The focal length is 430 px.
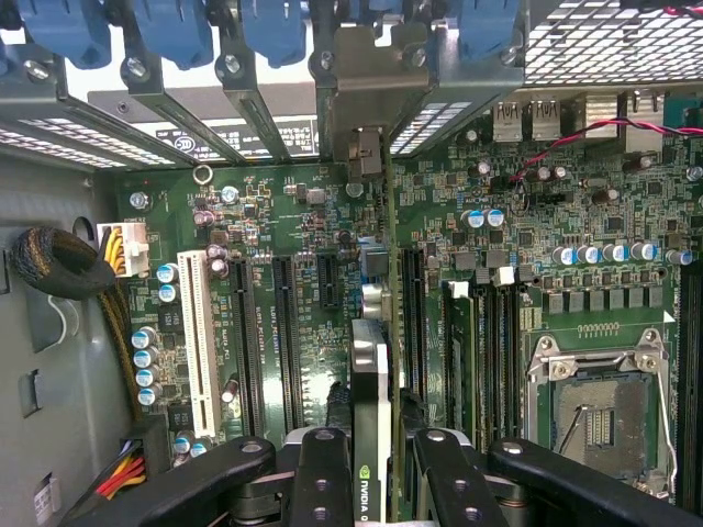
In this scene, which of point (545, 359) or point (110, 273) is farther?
point (545, 359)

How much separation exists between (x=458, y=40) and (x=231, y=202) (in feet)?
0.448

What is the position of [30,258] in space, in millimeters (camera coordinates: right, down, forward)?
(-103, -3, 138)

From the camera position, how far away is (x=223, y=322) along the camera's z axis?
0.207m

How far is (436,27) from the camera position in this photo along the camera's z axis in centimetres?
9.4

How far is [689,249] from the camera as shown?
0.712 ft

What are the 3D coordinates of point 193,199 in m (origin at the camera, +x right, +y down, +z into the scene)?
(-0.073, -0.032, 0.201)

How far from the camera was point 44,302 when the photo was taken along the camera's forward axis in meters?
0.155

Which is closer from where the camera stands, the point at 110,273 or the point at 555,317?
the point at 110,273

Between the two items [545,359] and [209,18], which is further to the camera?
[545,359]

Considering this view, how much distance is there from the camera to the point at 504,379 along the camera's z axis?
217 mm

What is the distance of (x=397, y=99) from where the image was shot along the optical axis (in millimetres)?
105

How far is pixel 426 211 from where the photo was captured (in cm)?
20.8

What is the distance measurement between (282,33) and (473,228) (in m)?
0.148

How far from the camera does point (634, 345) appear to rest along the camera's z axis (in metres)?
0.221

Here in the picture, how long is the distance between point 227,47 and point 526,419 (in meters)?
0.213

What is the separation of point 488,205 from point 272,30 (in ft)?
0.495
